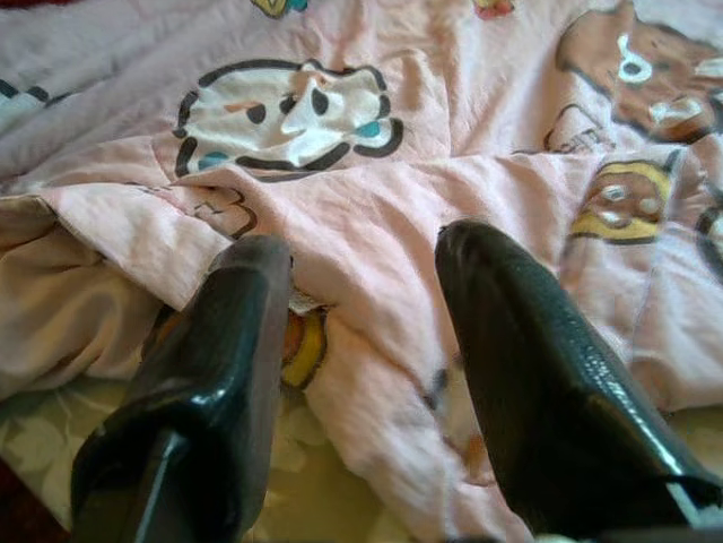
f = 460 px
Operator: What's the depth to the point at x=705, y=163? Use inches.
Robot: 13.6 in
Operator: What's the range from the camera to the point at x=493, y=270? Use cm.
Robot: 7.5 cm
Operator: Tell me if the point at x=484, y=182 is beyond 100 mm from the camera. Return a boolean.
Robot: True
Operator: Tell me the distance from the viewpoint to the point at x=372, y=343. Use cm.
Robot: 21.5 cm
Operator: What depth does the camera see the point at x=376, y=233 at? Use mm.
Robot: 248 mm
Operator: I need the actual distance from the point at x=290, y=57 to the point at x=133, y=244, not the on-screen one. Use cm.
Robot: 30.4 cm
